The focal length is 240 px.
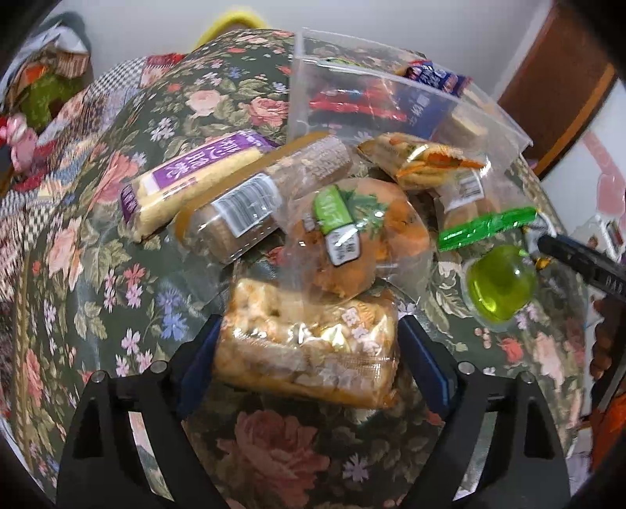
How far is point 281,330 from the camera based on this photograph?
8.4cm

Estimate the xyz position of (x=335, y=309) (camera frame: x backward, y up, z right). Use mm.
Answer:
(-90, -22, 8)

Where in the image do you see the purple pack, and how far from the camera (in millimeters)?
(196, 176), 129 millimeters

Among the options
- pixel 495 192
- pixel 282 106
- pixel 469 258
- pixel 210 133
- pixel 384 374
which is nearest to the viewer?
pixel 384 374

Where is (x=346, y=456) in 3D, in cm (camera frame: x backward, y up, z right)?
(-8.0, -9.3, 1.5)

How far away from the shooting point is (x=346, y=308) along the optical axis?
9.1 centimetres

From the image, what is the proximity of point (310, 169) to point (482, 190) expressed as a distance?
0.100 meters

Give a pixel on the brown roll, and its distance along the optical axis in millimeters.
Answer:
(258, 200), 107 millimeters

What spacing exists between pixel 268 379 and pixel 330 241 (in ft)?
0.181

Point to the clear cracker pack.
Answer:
(309,345)

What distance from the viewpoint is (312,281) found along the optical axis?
88 millimetres

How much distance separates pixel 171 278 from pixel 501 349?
197mm

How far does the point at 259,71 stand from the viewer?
0.227 metres

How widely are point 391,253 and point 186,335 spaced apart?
0.102 metres

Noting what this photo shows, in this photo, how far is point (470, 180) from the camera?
0.112 m

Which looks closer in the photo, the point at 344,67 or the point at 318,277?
the point at 318,277

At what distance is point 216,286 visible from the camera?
11.5 cm

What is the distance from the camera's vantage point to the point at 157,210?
11.6 cm

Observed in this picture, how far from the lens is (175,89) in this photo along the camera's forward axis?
175mm

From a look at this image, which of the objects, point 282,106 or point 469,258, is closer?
point 469,258
